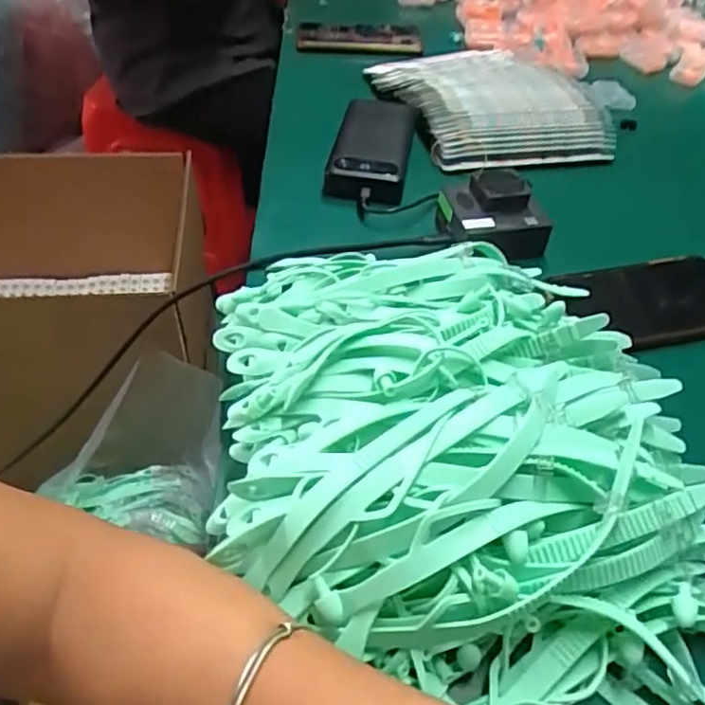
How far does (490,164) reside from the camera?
23.20 inches

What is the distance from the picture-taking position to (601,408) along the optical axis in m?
0.323

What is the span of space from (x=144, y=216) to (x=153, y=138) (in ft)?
0.903

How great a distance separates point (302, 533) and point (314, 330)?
0.134 metres

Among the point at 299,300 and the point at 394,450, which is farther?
the point at 299,300

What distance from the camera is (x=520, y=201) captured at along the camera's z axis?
499 millimetres

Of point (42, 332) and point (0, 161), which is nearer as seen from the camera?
point (42, 332)

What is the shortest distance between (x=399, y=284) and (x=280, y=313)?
8.0cm

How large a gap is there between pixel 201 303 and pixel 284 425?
795 millimetres

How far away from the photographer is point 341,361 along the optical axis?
353 mm

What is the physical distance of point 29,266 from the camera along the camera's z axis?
1182 mm

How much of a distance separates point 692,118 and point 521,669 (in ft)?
2.144

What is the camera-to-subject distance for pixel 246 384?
0.371 m

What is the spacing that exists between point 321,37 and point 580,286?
0.498 meters

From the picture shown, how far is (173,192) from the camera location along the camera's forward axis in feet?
3.461

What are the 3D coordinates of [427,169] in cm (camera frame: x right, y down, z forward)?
(7.1, -17.4, 58.4)

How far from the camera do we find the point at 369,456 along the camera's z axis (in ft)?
0.981

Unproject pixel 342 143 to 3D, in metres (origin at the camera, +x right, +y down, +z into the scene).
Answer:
(-0.010, -0.199, 0.587)

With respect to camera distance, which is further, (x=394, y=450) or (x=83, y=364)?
(x=83, y=364)

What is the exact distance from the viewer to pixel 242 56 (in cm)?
106.3

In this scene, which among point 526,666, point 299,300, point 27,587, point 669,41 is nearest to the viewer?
point 27,587

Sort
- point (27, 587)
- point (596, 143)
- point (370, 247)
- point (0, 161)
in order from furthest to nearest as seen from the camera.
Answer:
point (0, 161) → point (596, 143) → point (370, 247) → point (27, 587)

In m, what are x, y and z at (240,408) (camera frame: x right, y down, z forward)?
(-0.065, 0.033, 0.360)
